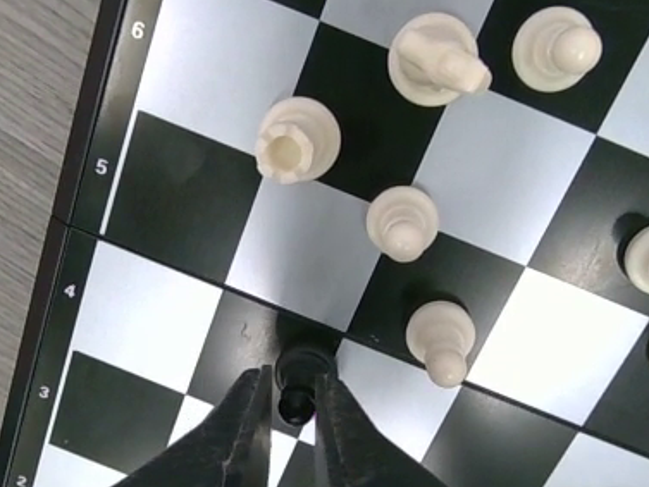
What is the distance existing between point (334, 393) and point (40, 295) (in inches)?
3.42

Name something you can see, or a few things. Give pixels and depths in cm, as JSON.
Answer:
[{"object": "board", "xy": [154, 302], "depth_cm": 16.5}]

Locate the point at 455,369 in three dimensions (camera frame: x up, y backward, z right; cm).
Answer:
(-2.6, -13.8, 2.7)

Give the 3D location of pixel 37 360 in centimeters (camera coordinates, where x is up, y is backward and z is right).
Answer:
(-3.1, -17.3, -7.6)

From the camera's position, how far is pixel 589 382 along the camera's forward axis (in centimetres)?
16.1

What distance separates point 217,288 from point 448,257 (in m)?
0.06

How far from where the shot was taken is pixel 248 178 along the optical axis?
0.507 ft

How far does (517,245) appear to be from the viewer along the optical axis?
154 millimetres

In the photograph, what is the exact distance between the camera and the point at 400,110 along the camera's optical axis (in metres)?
0.15

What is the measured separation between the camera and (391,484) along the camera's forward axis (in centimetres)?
8.2

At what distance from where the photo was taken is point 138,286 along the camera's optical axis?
16.4 centimetres

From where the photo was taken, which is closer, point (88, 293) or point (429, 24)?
point (429, 24)

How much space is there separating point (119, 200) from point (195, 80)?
1.32 inches

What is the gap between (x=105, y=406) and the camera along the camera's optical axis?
0.572 feet

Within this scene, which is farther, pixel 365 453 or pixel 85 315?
pixel 85 315

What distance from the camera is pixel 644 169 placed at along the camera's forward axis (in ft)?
0.48

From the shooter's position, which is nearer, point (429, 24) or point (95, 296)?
point (429, 24)

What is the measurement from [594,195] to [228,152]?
3.19 inches
